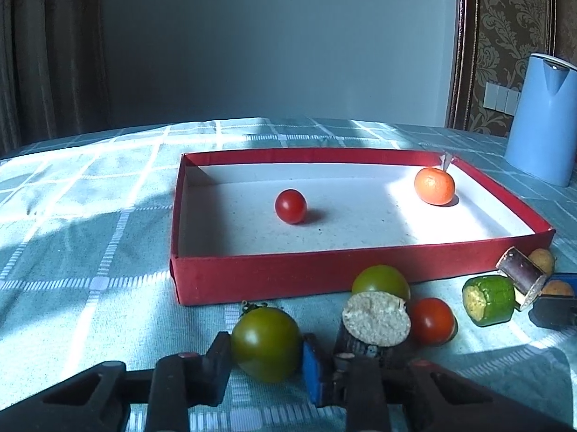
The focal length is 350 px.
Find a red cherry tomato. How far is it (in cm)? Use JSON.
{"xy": [291, 206], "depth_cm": 27.2}
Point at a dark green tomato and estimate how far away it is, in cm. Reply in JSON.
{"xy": [267, 351], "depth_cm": 13.7}
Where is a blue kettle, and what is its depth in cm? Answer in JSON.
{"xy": [546, 119], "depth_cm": 42.8}
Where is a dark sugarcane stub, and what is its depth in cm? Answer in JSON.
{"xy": [376, 326], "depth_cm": 15.2}
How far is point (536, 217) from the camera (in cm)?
25.6
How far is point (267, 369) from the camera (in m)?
0.139
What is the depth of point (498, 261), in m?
0.227
